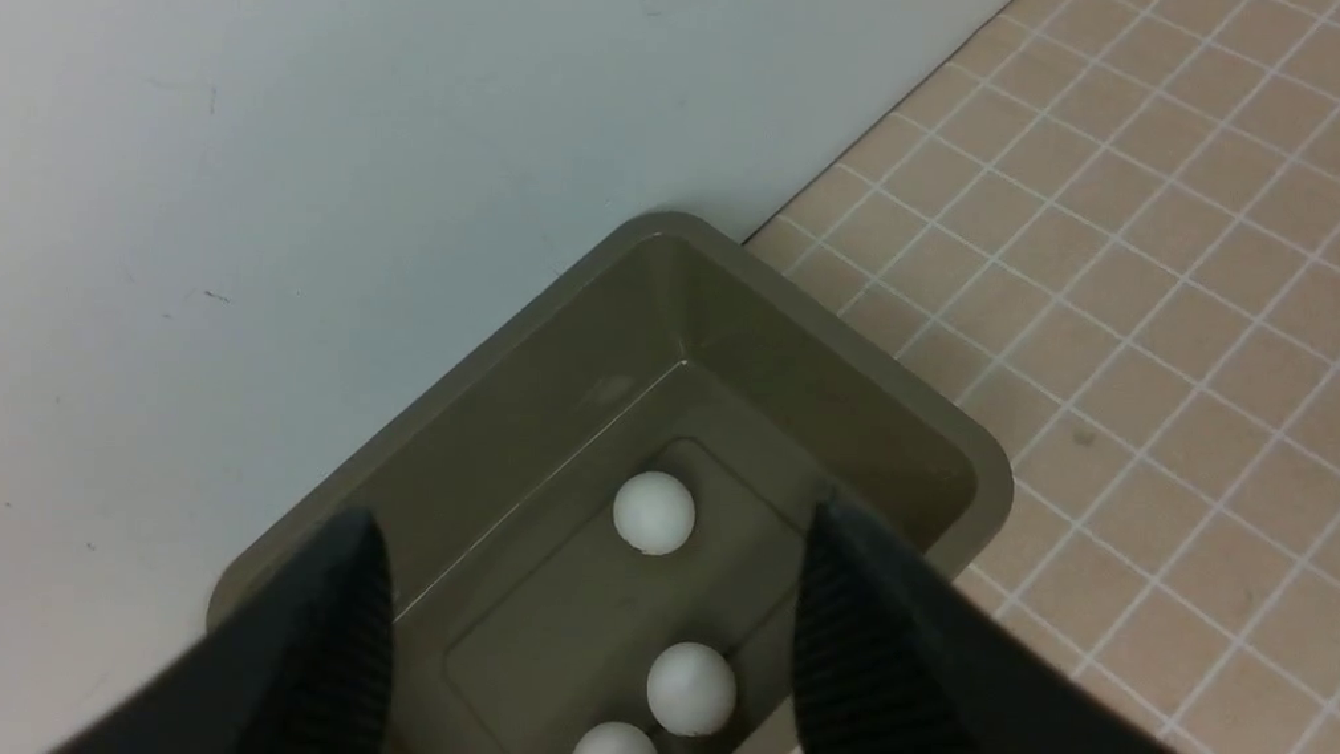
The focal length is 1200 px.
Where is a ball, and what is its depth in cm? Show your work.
Pixel: (652, 499)
Endpoints: (619, 489), (689, 535)
Apparent span = sqrt((689 - 619)^2 + (535 - 489)^2) = 84 px
Actual span: about 3.9 cm
Distance from the camera = focal length * actual span / apparent span = 1200 * 3.9 / 84 = 55.7 cm
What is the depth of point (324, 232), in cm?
46.6
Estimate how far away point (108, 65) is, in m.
0.366
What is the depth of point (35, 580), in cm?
46.8
